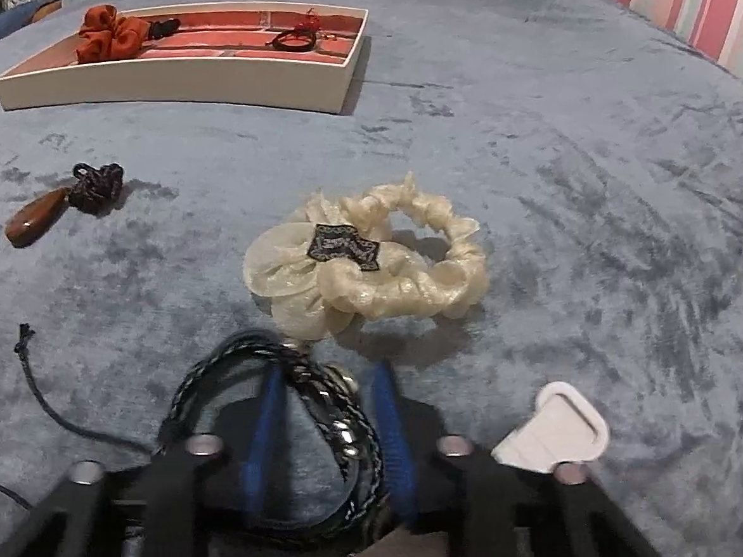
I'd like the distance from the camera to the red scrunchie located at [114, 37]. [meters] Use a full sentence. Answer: The red scrunchie located at [114, 37] sits 0.308 m from the camera.
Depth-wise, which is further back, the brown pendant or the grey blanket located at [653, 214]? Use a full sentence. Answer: Seen from the camera, of the brown pendant and the grey blanket the further one is the grey blanket.
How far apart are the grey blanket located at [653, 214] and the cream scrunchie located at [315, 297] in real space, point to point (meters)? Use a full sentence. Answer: A straight line from the grey blanket located at [653, 214] to the cream scrunchie located at [315, 297] would be 0.248 m long.
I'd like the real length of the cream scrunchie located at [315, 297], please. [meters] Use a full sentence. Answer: The maximum extent of the cream scrunchie located at [315, 297] is roughly 0.086 m.
